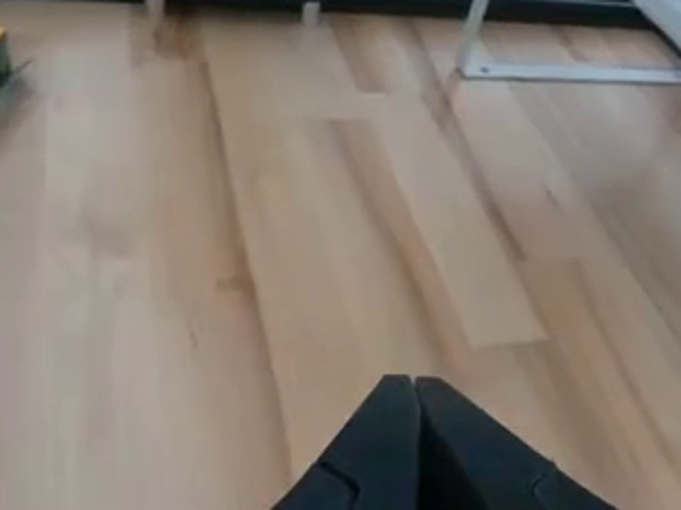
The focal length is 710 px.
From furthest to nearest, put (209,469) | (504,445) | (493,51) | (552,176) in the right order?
(493,51) → (552,176) → (209,469) → (504,445)

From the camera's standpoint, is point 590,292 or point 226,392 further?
point 590,292

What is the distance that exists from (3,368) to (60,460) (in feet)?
0.158

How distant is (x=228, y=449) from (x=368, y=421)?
0.198 meters

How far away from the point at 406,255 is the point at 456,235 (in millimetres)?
34

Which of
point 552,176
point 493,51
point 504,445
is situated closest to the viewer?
point 504,445

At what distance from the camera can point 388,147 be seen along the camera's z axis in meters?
0.425

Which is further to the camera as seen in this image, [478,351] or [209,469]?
[478,351]

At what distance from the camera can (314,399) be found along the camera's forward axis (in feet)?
0.961

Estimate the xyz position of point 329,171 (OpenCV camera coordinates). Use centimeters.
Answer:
(-0.6, -4.6, 40.0)

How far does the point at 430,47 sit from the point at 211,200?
0.776 ft

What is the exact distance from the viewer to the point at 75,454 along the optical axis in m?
0.259

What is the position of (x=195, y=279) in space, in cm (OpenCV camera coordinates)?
(-6.6, 1.1, 32.8)

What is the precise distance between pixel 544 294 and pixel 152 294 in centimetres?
19.2

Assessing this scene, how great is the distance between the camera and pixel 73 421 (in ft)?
0.880

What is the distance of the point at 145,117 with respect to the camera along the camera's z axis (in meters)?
0.405

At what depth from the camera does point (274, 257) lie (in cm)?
34.6

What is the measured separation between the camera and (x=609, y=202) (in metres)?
0.426

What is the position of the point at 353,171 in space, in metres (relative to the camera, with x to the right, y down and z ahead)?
(0.007, -0.047, 0.404)

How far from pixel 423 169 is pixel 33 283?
0.718ft

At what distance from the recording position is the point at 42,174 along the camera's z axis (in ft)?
1.178

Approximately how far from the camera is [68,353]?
0.948 ft

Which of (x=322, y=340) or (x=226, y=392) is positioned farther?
(x=322, y=340)
